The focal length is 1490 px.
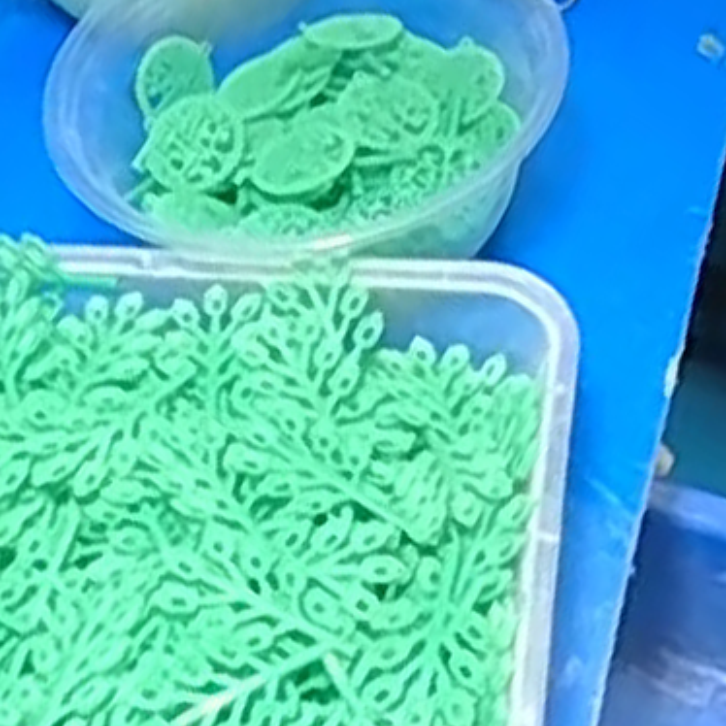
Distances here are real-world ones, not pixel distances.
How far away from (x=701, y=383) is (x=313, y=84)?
91.8 cm

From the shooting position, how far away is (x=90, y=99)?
0.41 metres

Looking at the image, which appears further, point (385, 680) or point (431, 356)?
point (431, 356)

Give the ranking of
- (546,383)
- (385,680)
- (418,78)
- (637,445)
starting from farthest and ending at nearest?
(418,78), (637,445), (546,383), (385,680)

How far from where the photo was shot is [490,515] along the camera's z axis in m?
0.31

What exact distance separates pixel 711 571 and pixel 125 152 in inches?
8.20

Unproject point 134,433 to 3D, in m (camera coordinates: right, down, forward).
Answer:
(-0.049, 0.015, 0.331)

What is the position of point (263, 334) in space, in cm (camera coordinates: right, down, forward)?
(-2.3, -0.7, 34.8)

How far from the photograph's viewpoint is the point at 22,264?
36.9 cm

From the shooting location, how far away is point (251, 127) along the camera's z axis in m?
0.42

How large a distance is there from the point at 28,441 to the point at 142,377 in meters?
0.03

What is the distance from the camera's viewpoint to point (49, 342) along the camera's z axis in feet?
1.20

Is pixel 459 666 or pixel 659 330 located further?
pixel 659 330

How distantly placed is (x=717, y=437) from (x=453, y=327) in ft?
3.09

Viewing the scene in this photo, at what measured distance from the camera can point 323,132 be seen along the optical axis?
40.2 cm

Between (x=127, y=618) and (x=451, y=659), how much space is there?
6.4 cm

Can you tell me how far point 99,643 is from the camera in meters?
0.30

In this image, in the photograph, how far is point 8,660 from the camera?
312 mm

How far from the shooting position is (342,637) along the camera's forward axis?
0.977 ft

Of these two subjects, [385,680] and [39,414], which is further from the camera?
[39,414]

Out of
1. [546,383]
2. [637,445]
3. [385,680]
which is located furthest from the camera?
[637,445]

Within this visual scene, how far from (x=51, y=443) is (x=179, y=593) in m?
0.05

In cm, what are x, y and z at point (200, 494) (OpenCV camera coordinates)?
(-3.4, 2.7, 31.8)
